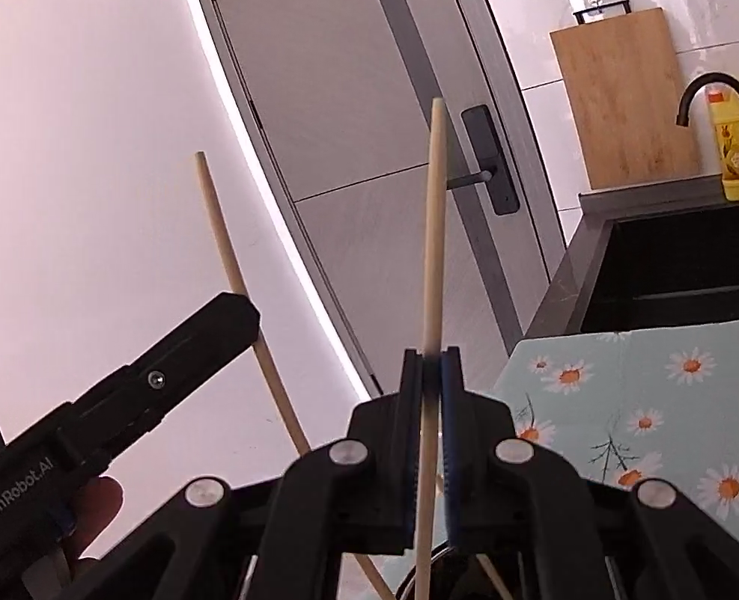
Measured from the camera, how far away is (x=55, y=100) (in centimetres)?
101.4

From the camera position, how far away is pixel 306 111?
4.284ft

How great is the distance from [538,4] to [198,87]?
1122 mm

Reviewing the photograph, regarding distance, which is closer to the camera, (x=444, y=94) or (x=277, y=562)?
(x=277, y=562)

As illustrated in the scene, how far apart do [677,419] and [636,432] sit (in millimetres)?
47

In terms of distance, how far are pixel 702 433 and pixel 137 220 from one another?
4.615 ft

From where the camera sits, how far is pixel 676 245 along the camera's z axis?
791mm

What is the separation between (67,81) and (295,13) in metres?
0.726

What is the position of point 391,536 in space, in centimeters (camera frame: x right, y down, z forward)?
(0.3, 4.0, 7.0)

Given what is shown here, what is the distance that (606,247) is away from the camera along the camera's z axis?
0.784 meters

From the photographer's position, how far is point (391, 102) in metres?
1.136

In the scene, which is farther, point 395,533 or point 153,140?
point 153,140

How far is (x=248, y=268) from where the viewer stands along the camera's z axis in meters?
1.533

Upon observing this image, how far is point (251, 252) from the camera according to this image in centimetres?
154.0

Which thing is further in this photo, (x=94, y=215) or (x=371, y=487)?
(x=94, y=215)

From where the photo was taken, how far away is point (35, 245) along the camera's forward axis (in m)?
1.012

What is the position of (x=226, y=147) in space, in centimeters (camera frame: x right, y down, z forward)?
(-50.3, -51.0, 146.5)

